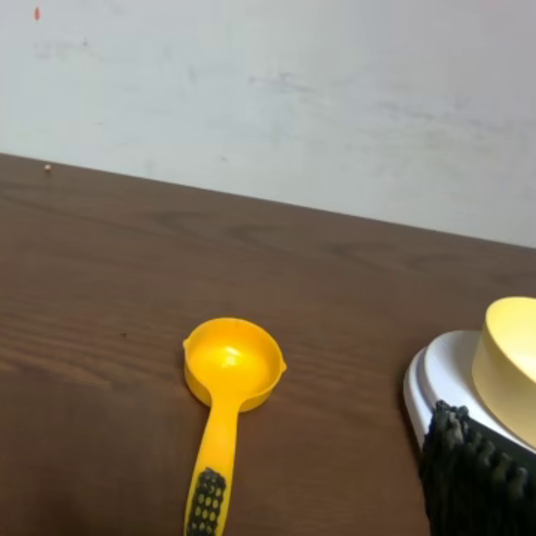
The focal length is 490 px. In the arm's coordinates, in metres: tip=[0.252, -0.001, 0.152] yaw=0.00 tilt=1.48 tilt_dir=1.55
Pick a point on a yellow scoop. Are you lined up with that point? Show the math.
Yellow scoop: pixel (235, 367)
Going straight down, the gripper lands: below the image
Error right in the image ≈ 0.052 m
Error up in the image ≈ 0.192 m
Image right, in the arm's axes = (cos(yaw), sin(yaw)) = (cos(0.00), sin(0.00)) = (1.000, 0.000)
Image up, in the arm's axes = (-sin(yaw), cos(yaw)) = (0.000, 1.000)
Move = error right · image right + error up · image up = 0.052 · (1.000, 0.000) + 0.192 · (0.000, 1.000) = (0.052, 0.192) m
Target = tip + move = (0.252, -0.001) + (0.052, 0.192) = (0.304, 0.191) m
Distance to move = √(0.052² + 0.192²) = 0.199 m
Lined up (within 0.02 m)? 0.199 ≥ 0.02, so no
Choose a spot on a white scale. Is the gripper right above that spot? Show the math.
White scale: pixel (438, 380)
Going straight down, the gripper lands: below the image
Error right in the image ≈ 0.180 m
Error up in the image ≈ 0.169 m
Image right, in the arm's axes = (cos(yaw), sin(yaw)) = (cos(0.00), sin(0.00)) = (1.000, 0.000)
Image up, in the arm's axes = (-sin(yaw), cos(yaw)) = (0.000, 1.000)
Move = error right · image right + error up · image up = 0.180 · (1.000, 0.000) + 0.169 · (0.000, 1.000) = (0.180, 0.169) m
Target = tip + move = (0.252, -0.001) + (0.180, 0.169) = (0.432, 0.168) m
Distance to move = √(0.180² + 0.169²) = 0.247 m
Lined up (within 0.02 m)? 0.247 ≥ 0.02, so no
